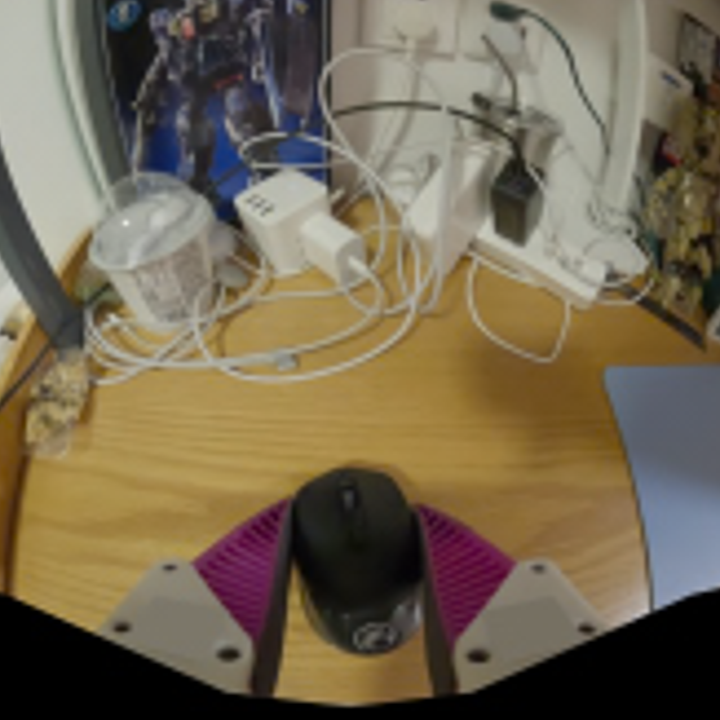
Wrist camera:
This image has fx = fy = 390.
Input: Report the point-to-point distance between the point at (x=329, y=346) and the point at (x=567, y=355).
A: 18.3 cm
B: 37.6 cm
Output: A
Input: I want to know how far the point at (x=329, y=346) is from the camera.
A: 9.6 cm
B: 26.9 cm
C: 16.1 cm
Output: B
Input: What's the range from the camera to the point at (x=585, y=130)?
A: 59.1 cm
B: 32.8 cm
Output: B
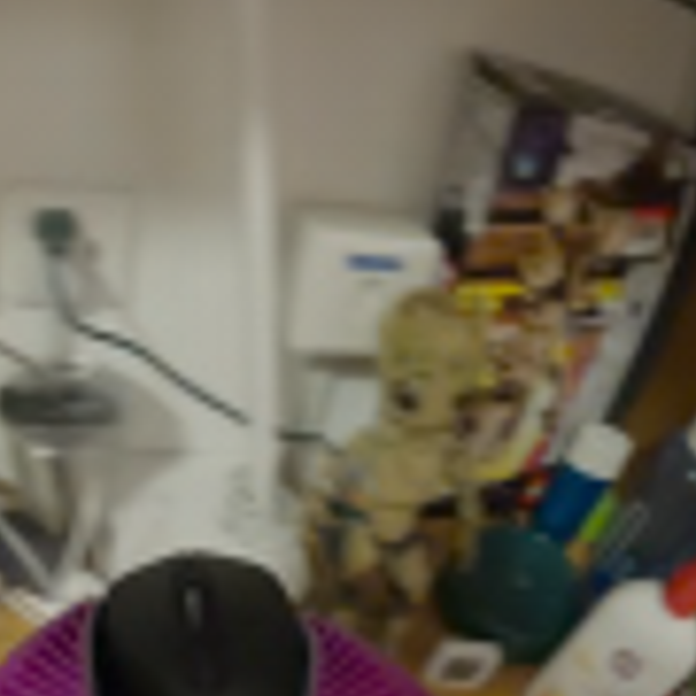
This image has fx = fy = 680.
Input: Report the point-to-point distance between the point at (x=638, y=96) and the point at (x=429, y=336).
A: 17.8 cm
B: 28.0 cm
Output: B
Input: I want to know how far the point at (x=614, y=552) is from the camera.
A: 32.8 cm
B: 52.9 cm
Output: B
Input: What's the range from the camera to the point at (x=320, y=42)?
A: 39.1 cm
B: 75.3 cm
C: 10.6 cm
D: 20.3 cm
Output: A
